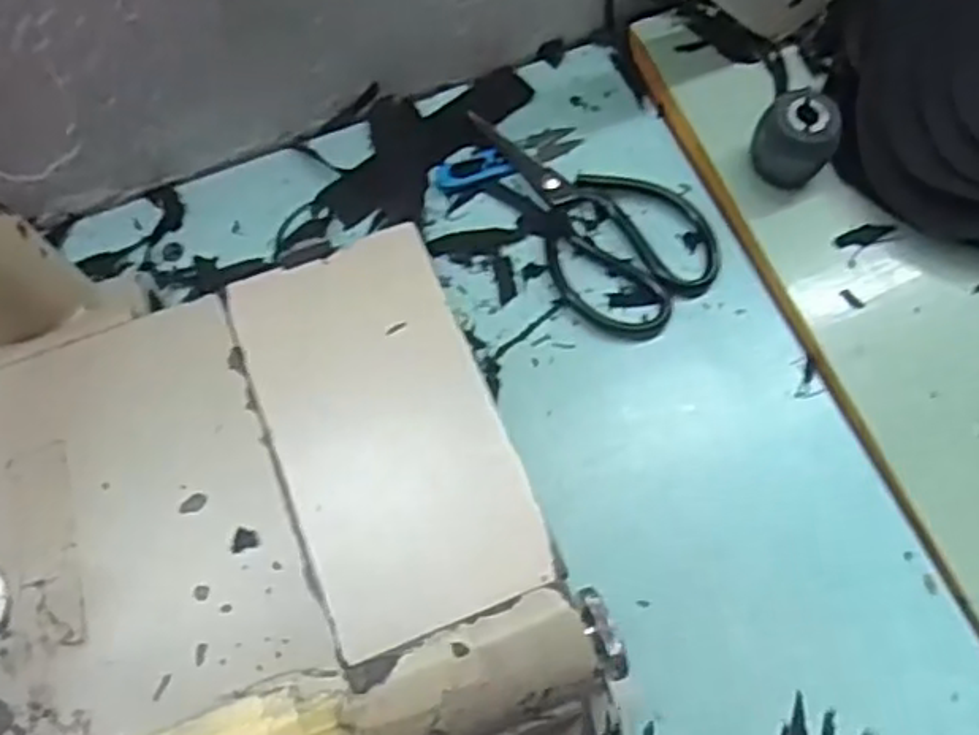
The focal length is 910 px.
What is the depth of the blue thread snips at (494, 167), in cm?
59.9
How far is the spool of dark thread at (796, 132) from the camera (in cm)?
56.1
